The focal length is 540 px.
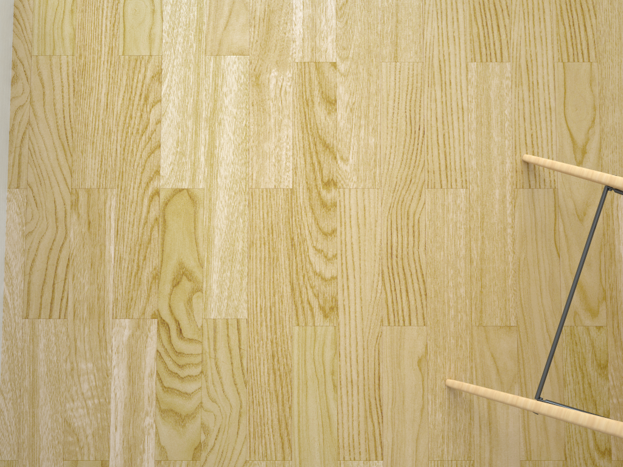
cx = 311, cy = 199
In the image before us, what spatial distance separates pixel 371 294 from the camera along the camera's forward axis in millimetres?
915

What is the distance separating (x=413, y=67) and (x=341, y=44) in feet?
0.43

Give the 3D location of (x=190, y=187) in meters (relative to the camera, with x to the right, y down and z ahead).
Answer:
(-0.21, -0.02, 0.93)

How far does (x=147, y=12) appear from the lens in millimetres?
946

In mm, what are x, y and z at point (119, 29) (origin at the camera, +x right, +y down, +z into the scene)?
(-337, -298, 944)

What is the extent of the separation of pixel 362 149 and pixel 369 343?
1.08 feet

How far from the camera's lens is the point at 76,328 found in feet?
2.99

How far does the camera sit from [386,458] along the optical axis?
90 centimetres

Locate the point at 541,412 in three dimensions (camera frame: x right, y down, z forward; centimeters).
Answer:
(29, 27, 68)

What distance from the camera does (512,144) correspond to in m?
0.93

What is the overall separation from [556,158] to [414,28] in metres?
0.33

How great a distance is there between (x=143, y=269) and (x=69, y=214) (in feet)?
0.53

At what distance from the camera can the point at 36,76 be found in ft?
3.08

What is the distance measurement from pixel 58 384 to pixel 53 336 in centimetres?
8

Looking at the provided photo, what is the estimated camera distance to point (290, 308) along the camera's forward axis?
0.91 meters

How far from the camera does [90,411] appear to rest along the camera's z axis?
0.90 m

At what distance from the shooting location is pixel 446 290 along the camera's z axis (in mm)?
915

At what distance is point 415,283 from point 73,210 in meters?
0.60
